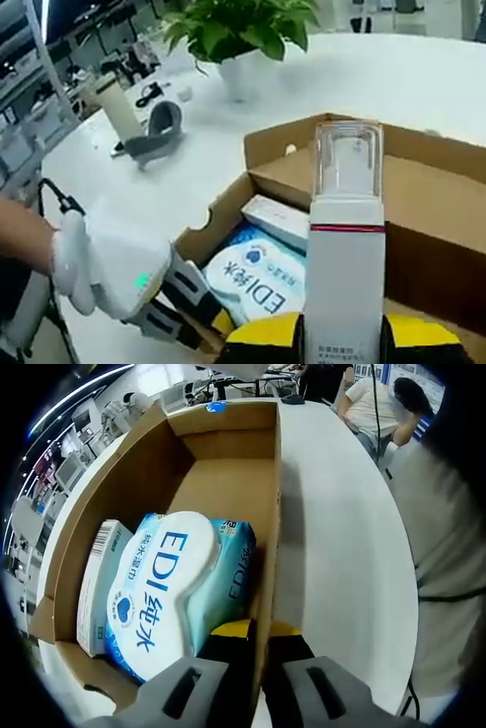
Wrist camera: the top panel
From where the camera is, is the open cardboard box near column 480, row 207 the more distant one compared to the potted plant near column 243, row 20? no
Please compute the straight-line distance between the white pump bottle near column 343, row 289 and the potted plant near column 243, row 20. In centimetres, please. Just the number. 63.0
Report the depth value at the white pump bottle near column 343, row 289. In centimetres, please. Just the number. 9.4
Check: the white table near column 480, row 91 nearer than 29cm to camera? no
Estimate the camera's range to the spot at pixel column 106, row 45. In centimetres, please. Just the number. 549.1
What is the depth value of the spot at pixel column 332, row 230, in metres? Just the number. 0.099
